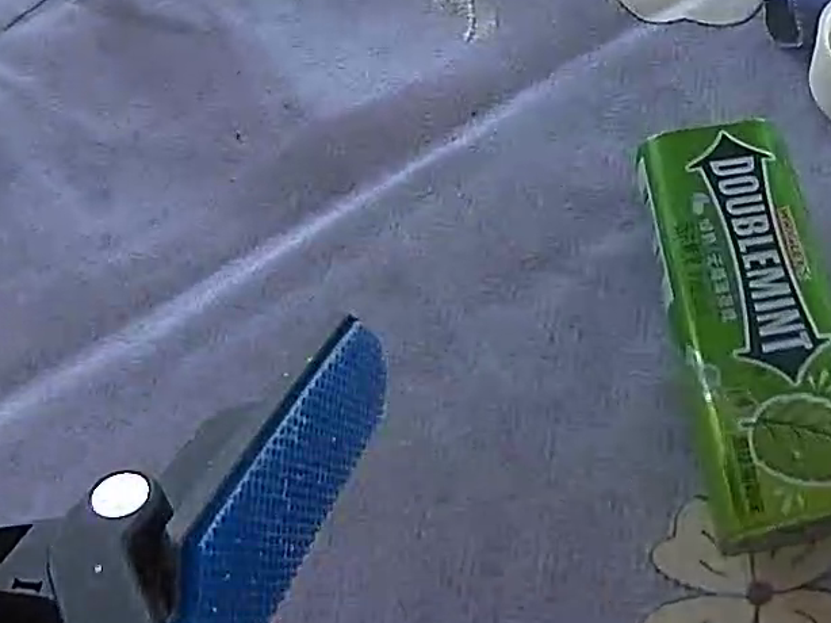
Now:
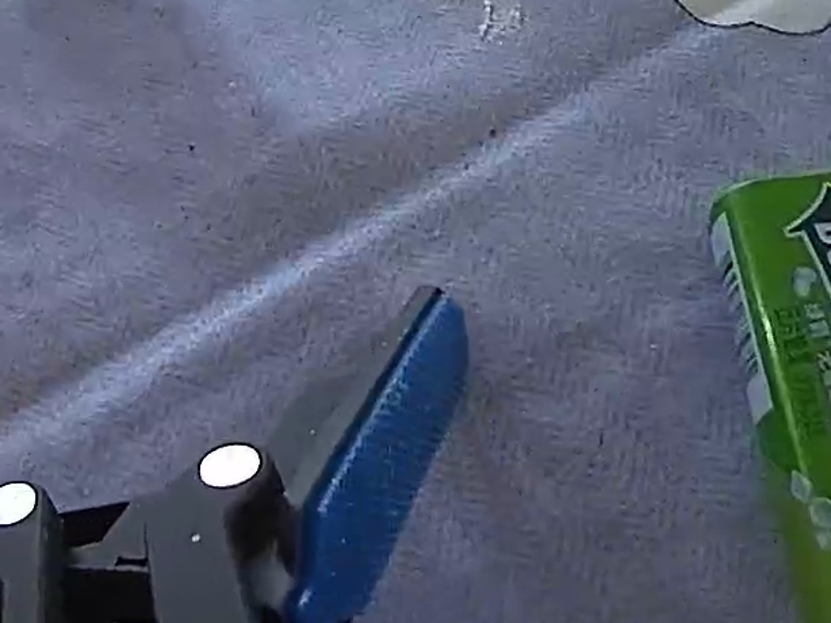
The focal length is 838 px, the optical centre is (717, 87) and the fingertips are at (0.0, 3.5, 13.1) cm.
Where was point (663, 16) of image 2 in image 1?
[612, 18]
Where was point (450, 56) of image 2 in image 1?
[441, 56]
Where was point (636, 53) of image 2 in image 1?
[590, 47]
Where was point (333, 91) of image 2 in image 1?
[350, 86]
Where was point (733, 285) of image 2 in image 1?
[649, 212]
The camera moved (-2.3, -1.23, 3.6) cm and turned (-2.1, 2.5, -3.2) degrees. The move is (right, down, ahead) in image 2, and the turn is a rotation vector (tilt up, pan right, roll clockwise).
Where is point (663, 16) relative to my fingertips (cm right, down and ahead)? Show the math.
Match in image 1: (612, 18)
Lens distortion: small
Corrected for the turn = (612, 18) rotated by (2.1, -2.5, 3.2) degrees = (579, -20)
Shift in x = 579 - 663 = -84 px
Pixels from centre = 579 - 717 = -138 px
Depth = (focal length * move right - pixels from centre * move ahead) / shift = (838 * (-2.3) - (-138) * 3.6) / (-84) = (-1927.4 - (-496.8)) / (-84) = -1430.6 / (-84) = 17.0 cm
Right of the camera = (x - centre x) * depth / focal length = (663 - 717) * 17.0 / 838 = -1.1 cm
Down from the camera = (y - centre y) * depth / focal length = (16 - 87) * 17.0 / 838 = -1.4 cm
Offset = (right, down, depth) - fingertips = (-1.1, -1.4, 17.0) - (0.0, 3.5, 13.1) = (-1.1, -4.9, 3.9) cm
Between the fingers? no
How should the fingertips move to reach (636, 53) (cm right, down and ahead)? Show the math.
Match in image 1: (590, 47)
Lens distortion: small
Corrected for the turn = (590, 47) rotated by (2.1, -2.5, 3.2) degrees = (555, 8)
Shift in x = 555 - 636 = -81 px
Pixels from centre = 555 - 717 = -162 px
Depth = (focal length * move right - pixels from centre * move ahead) / shift = (838 * (-2.3) - (-162) * 3.6) / (-81) = (-1927.4 - (-583.2)) / (-81) = -1344.2 / (-81) = 16.6 cm
Right of the camera = (x - centre x) * depth / focal length = (636 - 717) * 16.6 / 838 = -1.6 cm
Down from the camera = (y - centre y) * depth / focal length = (53 - 87) * 16.6 / 838 = -0.7 cm
Offset = (right, down, depth) - fingertips = (-1.6, -0.7, 16.6) - (0.0, 3.5, 13.1) = (-1.6, -4.2, 3.5) cm
Between the fingers? no
